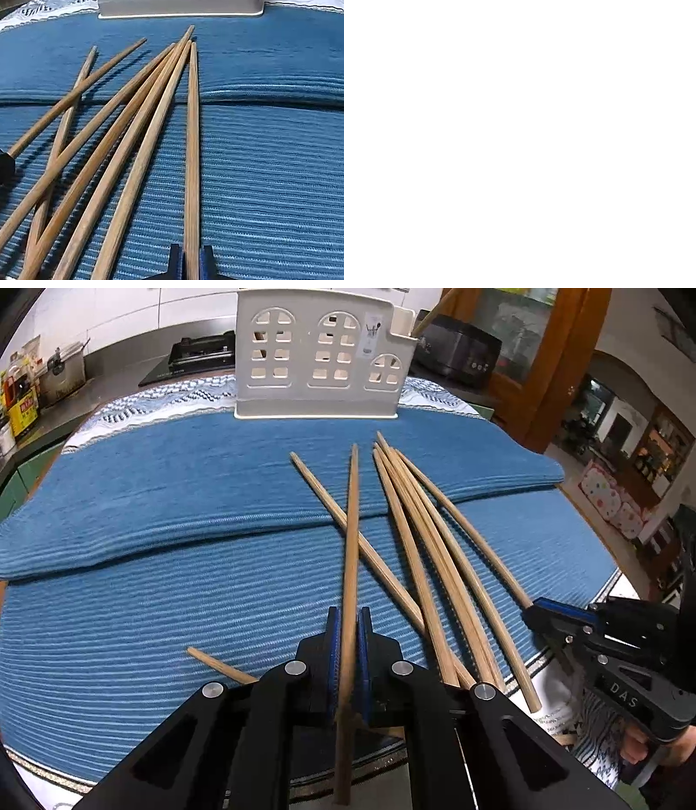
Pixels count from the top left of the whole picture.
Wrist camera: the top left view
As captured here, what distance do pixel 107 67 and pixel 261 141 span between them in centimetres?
13.4

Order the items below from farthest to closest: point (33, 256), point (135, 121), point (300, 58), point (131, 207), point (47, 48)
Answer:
point (47, 48) → point (300, 58) → point (135, 121) → point (131, 207) → point (33, 256)

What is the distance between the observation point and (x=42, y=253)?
0.124 meters

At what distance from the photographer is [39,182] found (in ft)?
0.495

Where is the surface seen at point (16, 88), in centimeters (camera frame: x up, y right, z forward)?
(4.8, -13.7, 24.0)

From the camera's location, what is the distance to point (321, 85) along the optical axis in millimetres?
180

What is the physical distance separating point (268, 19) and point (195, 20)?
7.5 cm

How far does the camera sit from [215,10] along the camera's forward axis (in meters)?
0.294

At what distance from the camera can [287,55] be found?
0.221m

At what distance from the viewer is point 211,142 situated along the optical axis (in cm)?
17.4

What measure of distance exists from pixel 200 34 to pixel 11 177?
201 millimetres

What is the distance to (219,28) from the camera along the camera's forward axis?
0.274 meters

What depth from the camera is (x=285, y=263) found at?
11.6cm

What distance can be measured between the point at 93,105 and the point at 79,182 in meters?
0.080

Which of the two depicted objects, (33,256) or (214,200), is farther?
(214,200)

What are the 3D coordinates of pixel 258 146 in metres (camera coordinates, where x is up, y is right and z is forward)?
(-0.003, 0.049, 0.167)

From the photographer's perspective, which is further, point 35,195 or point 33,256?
point 35,195
